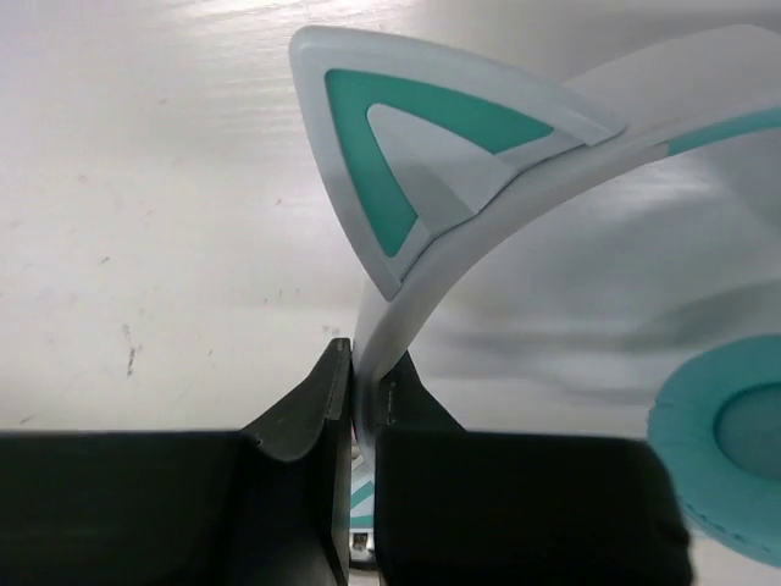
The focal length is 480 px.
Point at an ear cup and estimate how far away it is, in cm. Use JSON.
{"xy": [732, 469], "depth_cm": 16.1}
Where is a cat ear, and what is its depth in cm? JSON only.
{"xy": [415, 147], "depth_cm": 8.3}
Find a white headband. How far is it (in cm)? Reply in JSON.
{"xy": [409, 307], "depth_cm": 10.0}
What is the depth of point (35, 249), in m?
0.239
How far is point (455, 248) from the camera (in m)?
0.091
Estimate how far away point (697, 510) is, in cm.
15.8
